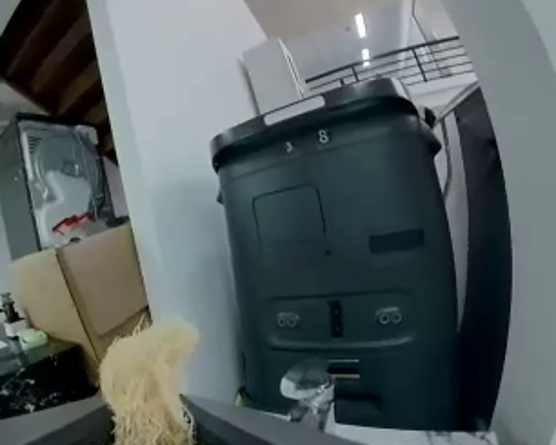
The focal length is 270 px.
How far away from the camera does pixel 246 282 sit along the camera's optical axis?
0.726 meters

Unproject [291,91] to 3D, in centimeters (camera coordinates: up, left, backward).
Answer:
(75.9, -11.4, -165.1)

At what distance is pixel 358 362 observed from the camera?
0.630 m

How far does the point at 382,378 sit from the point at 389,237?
32.1 cm

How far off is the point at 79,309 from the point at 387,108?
2.818 ft

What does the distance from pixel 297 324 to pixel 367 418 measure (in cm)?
30.6

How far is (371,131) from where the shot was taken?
2.042 feet

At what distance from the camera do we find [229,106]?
4.539ft

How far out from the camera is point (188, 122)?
0.971m

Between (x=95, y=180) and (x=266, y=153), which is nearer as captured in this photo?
(x=266, y=153)

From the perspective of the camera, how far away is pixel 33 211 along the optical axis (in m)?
1.023

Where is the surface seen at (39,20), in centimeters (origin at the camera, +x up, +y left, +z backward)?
(139.3, 130.0, -112.0)

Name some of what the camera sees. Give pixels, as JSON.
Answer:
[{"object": "scrubber", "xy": [151, 367]}]

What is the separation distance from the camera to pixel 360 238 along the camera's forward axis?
2.059 feet

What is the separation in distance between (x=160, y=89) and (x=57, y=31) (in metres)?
1.365

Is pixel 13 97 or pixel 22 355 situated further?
pixel 13 97

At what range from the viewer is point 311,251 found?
0.653 m

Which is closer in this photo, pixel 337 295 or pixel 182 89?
pixel 337 295
